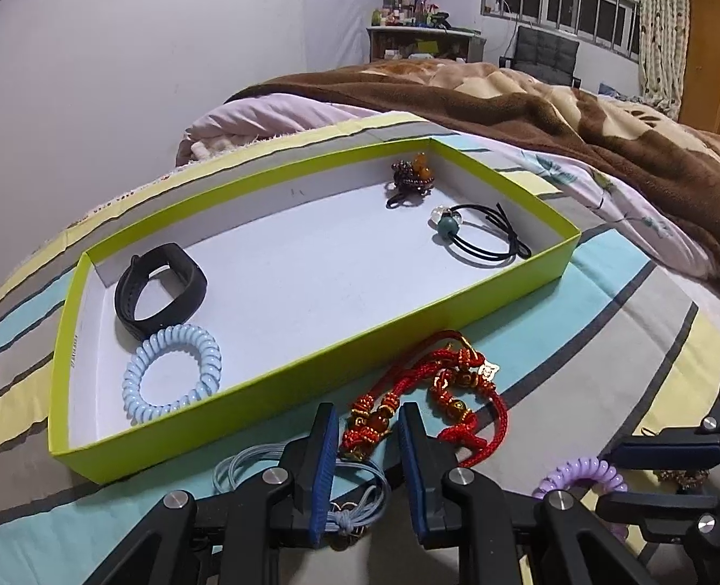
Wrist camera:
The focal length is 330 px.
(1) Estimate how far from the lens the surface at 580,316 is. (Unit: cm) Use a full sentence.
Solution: Looking through the camera, the surface at 580,316 is about 15.7 cm away.
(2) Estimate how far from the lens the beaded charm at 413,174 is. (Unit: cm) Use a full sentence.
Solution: The z-distance from the camera to the beaded charm at 413,174 is 22.5 cm.
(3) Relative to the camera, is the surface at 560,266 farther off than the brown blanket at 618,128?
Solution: nope
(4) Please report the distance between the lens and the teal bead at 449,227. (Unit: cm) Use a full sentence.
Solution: The photo places the teal bead at 449,227 at a depth of 19.3 cm.
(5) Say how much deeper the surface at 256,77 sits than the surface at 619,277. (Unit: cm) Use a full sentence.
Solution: The distance from the camera to the surface at 256,77 minus the distance to the surface at 619,277 comes out to 108.9 cm.
